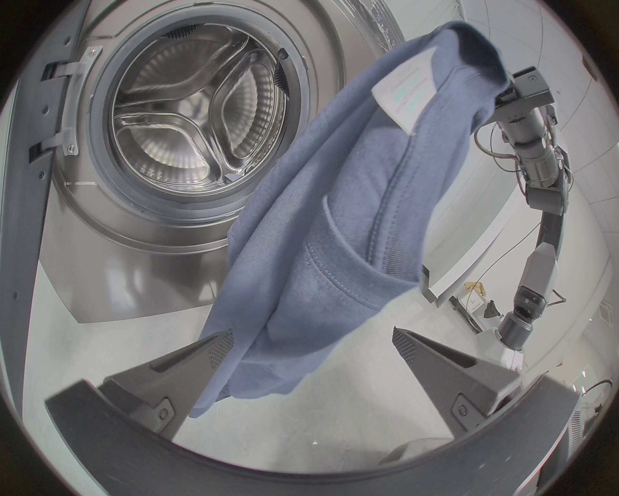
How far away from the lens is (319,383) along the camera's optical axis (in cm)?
42.1

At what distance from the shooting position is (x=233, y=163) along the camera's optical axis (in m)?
0.49

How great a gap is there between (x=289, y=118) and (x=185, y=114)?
0.31 metres

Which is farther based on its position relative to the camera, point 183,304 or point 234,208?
point 183,304

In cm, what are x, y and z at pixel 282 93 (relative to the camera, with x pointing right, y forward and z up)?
(-4.9, 23.5, 27.8)

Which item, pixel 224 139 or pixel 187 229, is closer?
pixel 187 229

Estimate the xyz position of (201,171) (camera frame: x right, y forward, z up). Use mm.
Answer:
(-334, 435, 234)

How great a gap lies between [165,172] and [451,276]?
2.10 meters

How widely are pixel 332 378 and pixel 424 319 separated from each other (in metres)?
1.13

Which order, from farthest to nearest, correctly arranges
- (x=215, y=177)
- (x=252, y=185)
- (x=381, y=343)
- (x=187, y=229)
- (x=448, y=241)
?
(x=448, y=241) > (x=381, y=343) > (x=215, y=177) > (x=252, y=185) > (x=187, y=229)

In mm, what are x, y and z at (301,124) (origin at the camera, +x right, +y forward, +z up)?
(-13, 245, 209)

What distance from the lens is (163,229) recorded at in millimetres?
221

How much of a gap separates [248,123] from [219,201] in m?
0.32

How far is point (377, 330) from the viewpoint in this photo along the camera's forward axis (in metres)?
0.75

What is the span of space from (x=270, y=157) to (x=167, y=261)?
11.28 inches

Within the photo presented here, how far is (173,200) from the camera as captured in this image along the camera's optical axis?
0.25 m

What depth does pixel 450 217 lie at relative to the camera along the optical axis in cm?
186.4

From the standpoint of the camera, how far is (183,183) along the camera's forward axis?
1.313ft

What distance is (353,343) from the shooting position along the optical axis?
0.61 metres

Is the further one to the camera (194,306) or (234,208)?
(194,306)

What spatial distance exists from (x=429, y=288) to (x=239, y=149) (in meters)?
1.94

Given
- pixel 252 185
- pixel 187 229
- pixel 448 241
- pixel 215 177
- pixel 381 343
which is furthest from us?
pixel 448 241

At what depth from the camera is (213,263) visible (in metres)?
0.34
